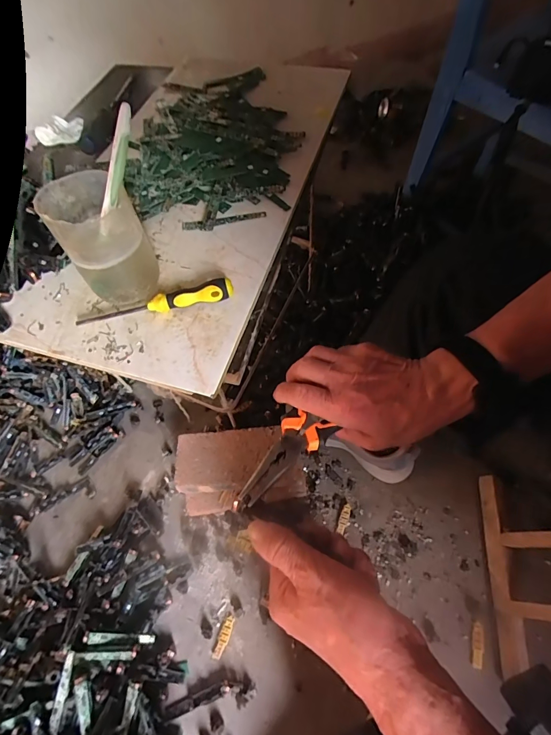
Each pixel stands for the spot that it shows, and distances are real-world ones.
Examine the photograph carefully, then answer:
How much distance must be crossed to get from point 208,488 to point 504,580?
0.495 metres

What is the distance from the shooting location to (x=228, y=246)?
0.433 meters

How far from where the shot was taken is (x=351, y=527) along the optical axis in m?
0.676

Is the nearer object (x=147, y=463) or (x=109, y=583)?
(x=109, y=583)

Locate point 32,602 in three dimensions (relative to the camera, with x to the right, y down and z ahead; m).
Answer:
(-0.396, 0.383, 0.622)

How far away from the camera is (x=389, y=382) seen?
12.19 inches

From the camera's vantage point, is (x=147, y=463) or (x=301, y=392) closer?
(x=301, y=392)

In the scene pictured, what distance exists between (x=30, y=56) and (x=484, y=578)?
5.146 ft

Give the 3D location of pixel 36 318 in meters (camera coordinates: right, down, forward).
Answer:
(-0.248, -0.051, 0.395)

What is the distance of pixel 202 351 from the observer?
36.5 centimetres

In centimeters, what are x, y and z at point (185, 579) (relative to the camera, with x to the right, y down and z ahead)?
(-15.4, 36.3, 65.5)

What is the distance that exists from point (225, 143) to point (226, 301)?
23.5 cm

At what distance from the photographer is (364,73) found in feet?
3.379

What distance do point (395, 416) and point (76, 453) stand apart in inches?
26.78

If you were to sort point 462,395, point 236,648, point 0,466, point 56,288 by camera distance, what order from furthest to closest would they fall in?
point 0,466 → point 236,648 → point 56,288 → point 462,395

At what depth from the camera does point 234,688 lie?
1.871 ft

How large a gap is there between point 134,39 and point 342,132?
2.450 ft

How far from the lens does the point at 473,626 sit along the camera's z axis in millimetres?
593

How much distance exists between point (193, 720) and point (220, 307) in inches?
23.80

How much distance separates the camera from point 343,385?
1.035 feet

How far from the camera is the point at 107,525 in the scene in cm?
71.0

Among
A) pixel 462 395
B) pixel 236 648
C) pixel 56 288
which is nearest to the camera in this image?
pixel 462 395

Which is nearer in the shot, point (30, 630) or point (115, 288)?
point (115, 288)
